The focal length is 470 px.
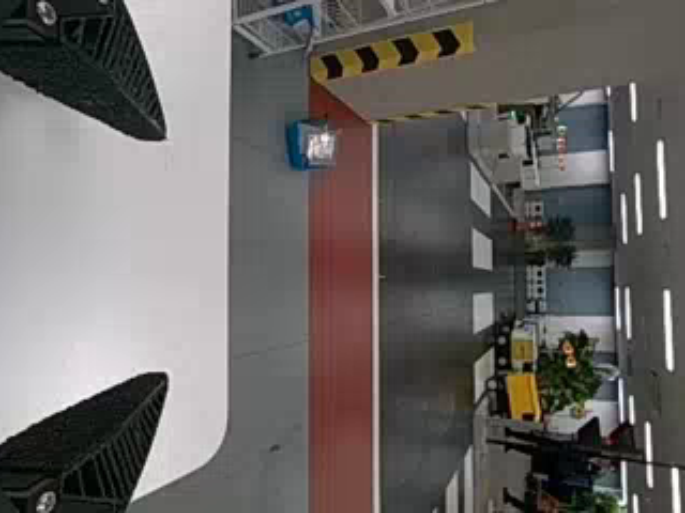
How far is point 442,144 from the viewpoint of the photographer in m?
5.01

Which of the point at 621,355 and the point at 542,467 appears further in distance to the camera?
the point at 621,355

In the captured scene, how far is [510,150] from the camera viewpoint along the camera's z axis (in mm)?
7026

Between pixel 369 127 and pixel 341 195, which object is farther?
pixel 369 127

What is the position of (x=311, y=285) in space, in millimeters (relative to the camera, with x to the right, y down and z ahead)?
(-153, 144, 2325)

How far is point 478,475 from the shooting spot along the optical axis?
6144mm

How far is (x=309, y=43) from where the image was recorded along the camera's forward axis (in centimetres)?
169.2

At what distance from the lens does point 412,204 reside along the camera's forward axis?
3931mm

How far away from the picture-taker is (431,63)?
2.22m

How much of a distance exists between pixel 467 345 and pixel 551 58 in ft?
14.31

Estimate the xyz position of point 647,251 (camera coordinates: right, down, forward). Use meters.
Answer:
(5.673, -0.099, 8.468)

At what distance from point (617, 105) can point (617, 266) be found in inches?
149.01

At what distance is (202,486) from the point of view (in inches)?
61.67

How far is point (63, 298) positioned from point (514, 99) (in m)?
2.74

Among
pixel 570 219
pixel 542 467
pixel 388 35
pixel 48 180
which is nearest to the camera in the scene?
pixel 48 180

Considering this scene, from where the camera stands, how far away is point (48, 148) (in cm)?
31.0

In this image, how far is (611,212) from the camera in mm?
11423

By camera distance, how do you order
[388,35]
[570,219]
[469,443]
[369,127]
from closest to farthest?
1. [388,35]
2. [369,127]
3. [469,443]
4. [570,219]

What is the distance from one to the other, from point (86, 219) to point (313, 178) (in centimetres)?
211.1

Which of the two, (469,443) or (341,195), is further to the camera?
(469,443)

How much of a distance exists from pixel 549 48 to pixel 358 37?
86.5 cm

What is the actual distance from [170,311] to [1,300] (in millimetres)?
134

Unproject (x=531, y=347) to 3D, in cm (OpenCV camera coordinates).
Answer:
(334.1, 160.5, 811.2)
